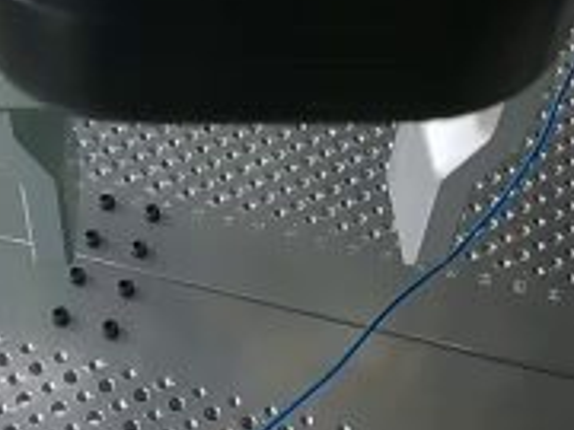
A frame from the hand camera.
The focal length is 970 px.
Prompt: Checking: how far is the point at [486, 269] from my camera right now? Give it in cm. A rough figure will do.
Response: 61 cm.

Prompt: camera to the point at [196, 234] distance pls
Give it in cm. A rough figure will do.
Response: 60 cm.

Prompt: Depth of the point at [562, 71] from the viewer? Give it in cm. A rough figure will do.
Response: 74 cm.

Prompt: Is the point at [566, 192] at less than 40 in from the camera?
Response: Yep.

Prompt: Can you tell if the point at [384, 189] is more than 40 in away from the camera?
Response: Nope.

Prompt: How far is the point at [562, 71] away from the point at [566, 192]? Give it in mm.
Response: 125 mm.

